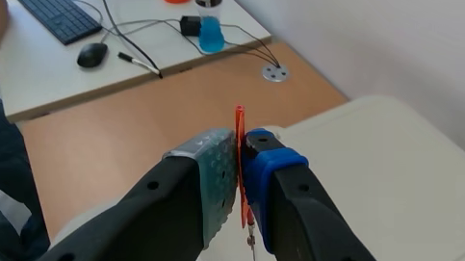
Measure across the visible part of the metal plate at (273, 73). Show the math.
Actual size ~ 7.1 cm
Endpoints: (262, 73), (289, 73)
Size in the image = 289 - 262 = 27 px
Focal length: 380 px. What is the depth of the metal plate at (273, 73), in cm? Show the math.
Distance = focal length * actual size / size in the image = 380 * 7.1 / 27 = 99.9 cm
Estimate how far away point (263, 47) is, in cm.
107.4
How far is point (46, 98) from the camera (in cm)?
87.1
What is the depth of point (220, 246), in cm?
43.0
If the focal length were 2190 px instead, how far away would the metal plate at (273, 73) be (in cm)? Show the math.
Distance = focal length * actual size / size in the image = 2190 * 7.1 / 27 = 575.9 cm
